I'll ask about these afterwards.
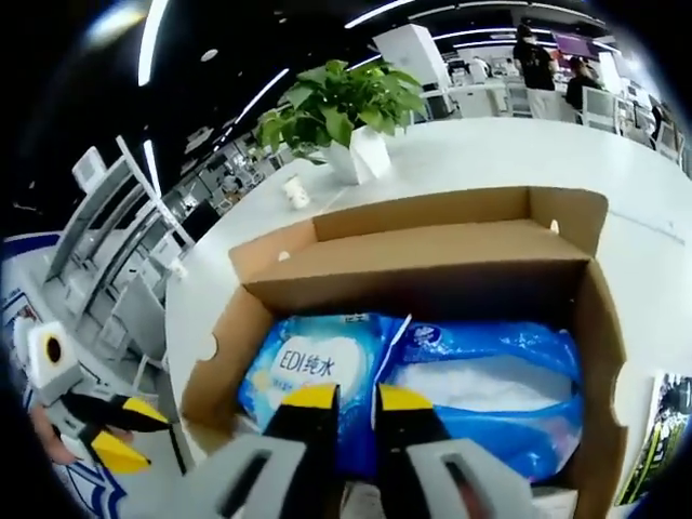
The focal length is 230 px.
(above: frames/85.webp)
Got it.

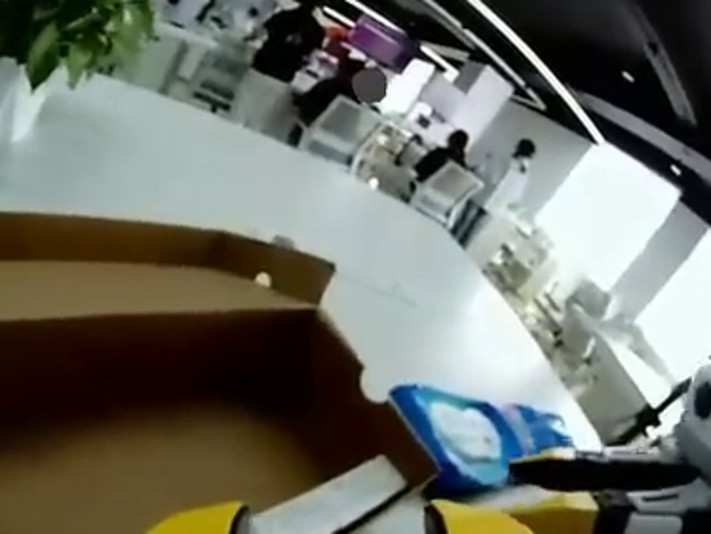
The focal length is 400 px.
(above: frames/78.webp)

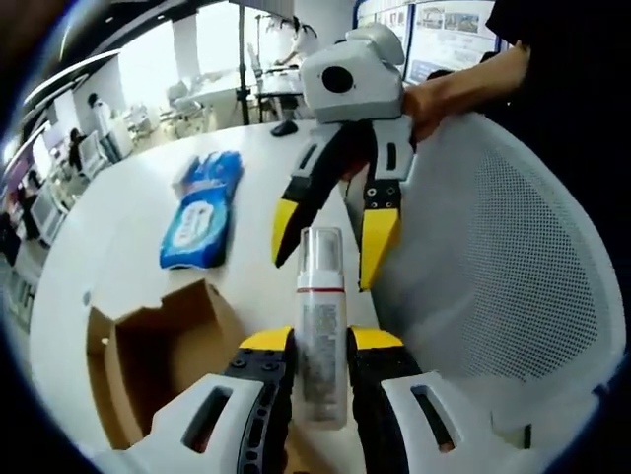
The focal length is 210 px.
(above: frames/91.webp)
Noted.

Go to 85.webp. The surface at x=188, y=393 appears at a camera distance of 14.6 centimeters.
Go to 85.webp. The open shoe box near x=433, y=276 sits 13.0 centimeters from the camera.
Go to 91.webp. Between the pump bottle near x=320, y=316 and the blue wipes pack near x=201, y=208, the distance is 33.2 centimeters.
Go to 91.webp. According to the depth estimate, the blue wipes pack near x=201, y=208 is 33.3 centimeters from the camera.
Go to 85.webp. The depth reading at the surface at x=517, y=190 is 19.3 centimeters.
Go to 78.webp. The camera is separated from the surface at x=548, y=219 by 529.4 centimeters.
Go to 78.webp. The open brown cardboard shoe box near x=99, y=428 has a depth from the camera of 20.5 centimeters.
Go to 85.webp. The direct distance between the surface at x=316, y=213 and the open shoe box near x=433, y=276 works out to 41.5 centimeters.
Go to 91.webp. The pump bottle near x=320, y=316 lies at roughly 10.0 centimeters from the camera.
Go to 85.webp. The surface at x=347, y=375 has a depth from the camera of 13.9 centimeters.
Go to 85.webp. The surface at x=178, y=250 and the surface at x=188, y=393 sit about 200.7 centimeters from each other.
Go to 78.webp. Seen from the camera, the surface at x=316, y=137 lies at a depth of 272.1 centimeters.
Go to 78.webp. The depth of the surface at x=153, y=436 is 22.6 centimeters.
